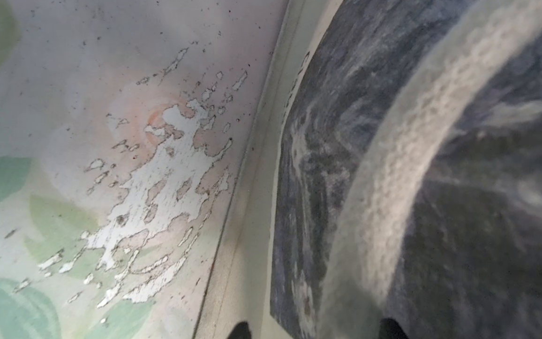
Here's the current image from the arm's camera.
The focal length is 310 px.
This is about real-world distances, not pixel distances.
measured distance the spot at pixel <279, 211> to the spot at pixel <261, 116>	0.069 metres
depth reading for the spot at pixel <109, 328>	0.184 metres
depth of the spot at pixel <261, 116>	0.235 metres
